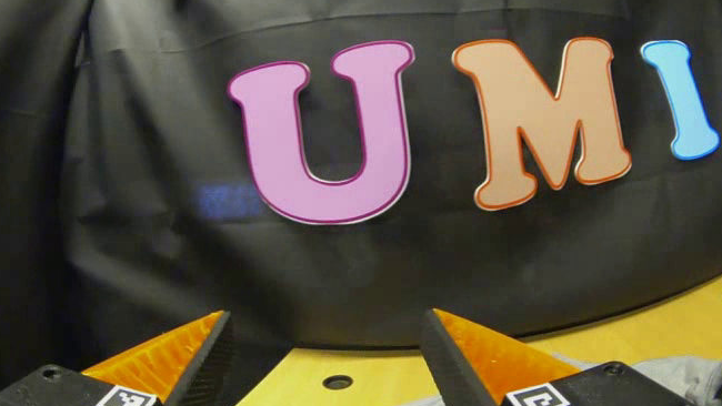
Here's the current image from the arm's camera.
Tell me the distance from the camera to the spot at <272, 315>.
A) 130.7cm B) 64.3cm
B
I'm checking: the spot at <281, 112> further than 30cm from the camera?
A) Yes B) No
A
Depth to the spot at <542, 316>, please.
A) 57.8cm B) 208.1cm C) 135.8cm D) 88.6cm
A
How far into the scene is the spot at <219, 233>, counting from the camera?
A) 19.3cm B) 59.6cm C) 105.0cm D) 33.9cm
B
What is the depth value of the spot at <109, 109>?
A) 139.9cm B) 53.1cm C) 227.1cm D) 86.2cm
B
